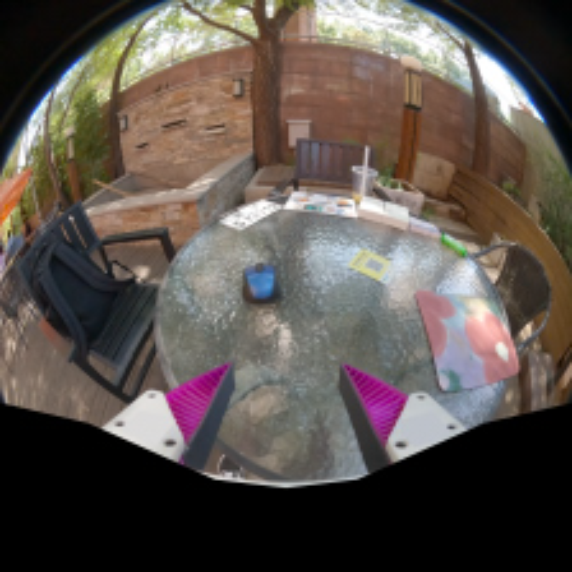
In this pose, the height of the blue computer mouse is 3.4 centimeters.
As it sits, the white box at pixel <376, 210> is 2.9 centimeters tall.
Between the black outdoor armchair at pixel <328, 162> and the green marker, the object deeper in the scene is the black outdoor armchair.
